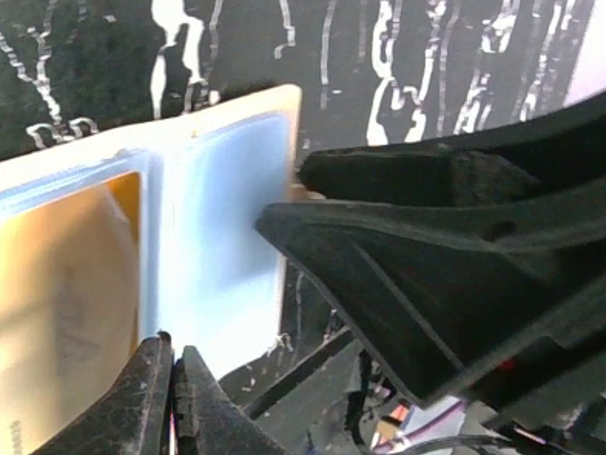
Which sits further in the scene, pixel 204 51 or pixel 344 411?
pixel 344 411

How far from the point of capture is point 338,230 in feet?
0.693

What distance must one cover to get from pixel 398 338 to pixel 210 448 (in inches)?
5.58

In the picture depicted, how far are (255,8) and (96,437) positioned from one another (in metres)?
0.160

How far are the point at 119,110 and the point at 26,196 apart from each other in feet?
0.123

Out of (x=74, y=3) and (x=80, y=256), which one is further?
(x=80, y=256)

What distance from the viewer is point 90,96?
16.4cm

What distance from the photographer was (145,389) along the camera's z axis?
10.6cm

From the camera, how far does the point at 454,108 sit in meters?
0.403

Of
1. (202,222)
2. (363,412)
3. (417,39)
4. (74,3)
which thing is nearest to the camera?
(74,3)

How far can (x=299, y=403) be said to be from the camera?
356mm

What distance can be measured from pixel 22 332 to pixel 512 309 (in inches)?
5.19

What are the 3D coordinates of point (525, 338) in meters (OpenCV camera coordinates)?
(0.057, 0.029, 0.186)

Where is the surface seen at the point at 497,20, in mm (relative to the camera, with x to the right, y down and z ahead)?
(109, -118, 419)

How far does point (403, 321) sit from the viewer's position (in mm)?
216

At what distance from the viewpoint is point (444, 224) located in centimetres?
18.9

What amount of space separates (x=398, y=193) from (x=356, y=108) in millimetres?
70

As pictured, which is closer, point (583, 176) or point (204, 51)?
point (204, 51)

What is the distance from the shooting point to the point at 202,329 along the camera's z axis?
236mm

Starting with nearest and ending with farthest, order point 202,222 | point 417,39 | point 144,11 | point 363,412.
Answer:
point 144,11 → point 202,222 → point 417,39 → point 363,412

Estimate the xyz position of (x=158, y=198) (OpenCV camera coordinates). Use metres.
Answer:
(-0.043, -0.009, 0.193)

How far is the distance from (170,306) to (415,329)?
7.8cm

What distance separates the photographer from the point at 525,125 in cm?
22.0
